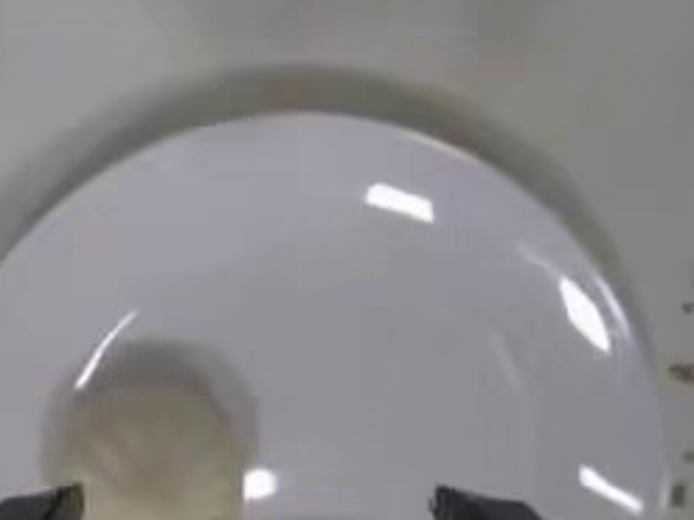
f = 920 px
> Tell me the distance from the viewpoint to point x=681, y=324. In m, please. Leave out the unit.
0.449
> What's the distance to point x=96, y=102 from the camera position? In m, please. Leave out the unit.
0.377
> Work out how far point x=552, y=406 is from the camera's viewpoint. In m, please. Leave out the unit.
0.421
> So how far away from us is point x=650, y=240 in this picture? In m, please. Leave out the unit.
0.445
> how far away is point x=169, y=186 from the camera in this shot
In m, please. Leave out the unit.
0.367
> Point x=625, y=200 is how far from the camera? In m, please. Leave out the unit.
0.441
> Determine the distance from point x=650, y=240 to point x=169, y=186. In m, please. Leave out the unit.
0.224
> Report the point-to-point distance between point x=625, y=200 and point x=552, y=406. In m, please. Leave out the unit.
0.100
